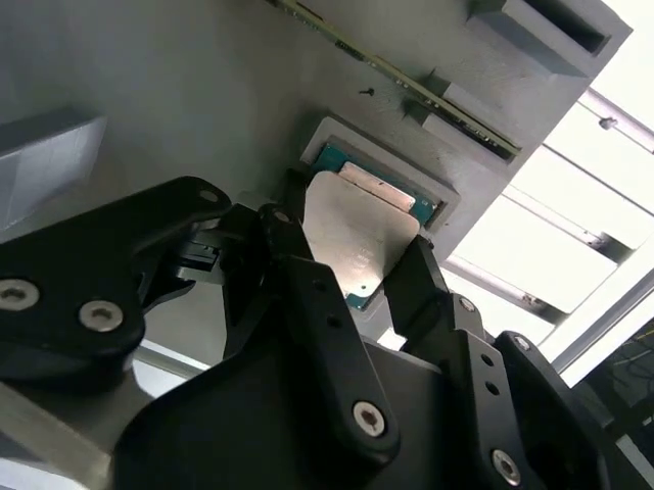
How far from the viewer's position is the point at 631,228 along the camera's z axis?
0.562ft

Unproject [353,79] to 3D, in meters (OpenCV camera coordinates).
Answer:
(0.009, -0.056, 0.138)

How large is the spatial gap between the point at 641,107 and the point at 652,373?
151.9 centimetres

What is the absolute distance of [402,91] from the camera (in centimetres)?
14.0

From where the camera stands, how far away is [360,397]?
0.07 metres

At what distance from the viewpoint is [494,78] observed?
0.448 feet

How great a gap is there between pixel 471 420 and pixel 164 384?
18.2cm

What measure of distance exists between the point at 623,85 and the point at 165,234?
0.16m

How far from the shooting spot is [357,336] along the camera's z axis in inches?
3.20

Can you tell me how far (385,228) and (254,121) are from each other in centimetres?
6.0

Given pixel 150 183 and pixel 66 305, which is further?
pixel 150 183

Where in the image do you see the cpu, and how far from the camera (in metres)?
(358, 230), 0.145 metres

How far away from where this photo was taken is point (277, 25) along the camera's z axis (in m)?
0.13

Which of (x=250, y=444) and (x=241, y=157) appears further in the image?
(x=241, y=157)

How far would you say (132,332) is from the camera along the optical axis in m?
0.06

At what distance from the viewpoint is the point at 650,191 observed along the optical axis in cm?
16.4

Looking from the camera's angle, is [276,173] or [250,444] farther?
[276,173]

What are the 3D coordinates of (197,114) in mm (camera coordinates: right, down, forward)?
(-46, -45, 144)

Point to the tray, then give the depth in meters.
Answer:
(205, 92), 0.140 meters
